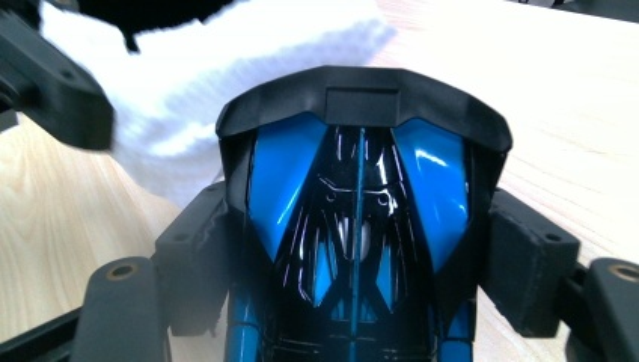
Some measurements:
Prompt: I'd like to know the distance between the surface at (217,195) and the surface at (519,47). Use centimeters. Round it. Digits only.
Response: 35

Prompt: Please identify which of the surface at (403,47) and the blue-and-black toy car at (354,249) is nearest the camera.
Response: blue-and-black toy car at (354,249)

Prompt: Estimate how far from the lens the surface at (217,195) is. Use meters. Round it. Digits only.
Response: 0.08

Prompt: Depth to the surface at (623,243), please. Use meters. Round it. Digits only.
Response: 0.18

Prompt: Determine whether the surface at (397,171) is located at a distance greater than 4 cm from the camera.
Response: yes

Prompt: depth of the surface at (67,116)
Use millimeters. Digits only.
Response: 88

